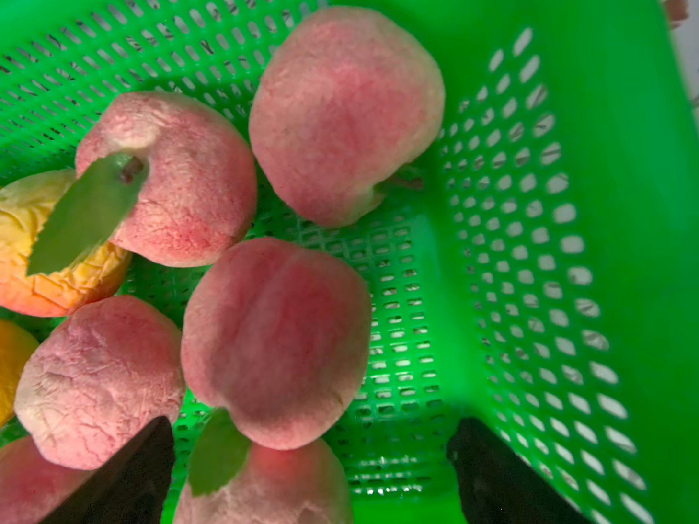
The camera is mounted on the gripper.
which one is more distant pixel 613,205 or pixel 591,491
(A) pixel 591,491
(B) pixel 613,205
A
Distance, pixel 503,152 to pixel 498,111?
12 millimeters
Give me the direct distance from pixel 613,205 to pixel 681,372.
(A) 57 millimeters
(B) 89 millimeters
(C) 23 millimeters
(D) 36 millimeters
D
